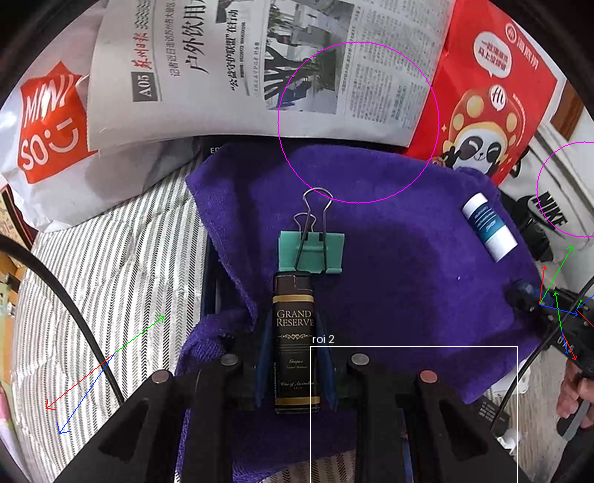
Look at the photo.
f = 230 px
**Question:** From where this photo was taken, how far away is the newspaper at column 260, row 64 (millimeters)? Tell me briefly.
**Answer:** It's roughly 114 mm from the lens.

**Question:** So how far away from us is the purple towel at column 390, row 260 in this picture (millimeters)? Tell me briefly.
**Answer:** Roughly 164 mm from the viewpoint.

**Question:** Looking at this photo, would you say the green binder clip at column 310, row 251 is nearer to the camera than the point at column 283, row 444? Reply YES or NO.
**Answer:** NO

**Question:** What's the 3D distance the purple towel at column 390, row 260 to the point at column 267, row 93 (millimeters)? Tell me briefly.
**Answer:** Looks like 153 mm.

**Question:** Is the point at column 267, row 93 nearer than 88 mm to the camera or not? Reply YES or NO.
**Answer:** NO

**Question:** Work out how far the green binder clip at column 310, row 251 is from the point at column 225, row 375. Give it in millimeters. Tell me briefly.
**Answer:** I'd say 94 mm.

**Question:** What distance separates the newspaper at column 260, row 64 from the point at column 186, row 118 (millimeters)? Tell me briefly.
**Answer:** About 75 mm apart.

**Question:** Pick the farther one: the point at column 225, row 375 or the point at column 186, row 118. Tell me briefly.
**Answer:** My answer is the point at column 186, row 118.

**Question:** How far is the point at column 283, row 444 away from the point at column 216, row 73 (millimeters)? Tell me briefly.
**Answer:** Just about 216 mm.

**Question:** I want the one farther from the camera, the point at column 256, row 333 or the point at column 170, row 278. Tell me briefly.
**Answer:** The point at column 170, row 278 is the more distant one.

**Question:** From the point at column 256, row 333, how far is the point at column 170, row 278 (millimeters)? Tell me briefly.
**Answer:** My estimate is 86 mm.

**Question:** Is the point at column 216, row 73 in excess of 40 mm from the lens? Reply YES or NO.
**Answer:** YES

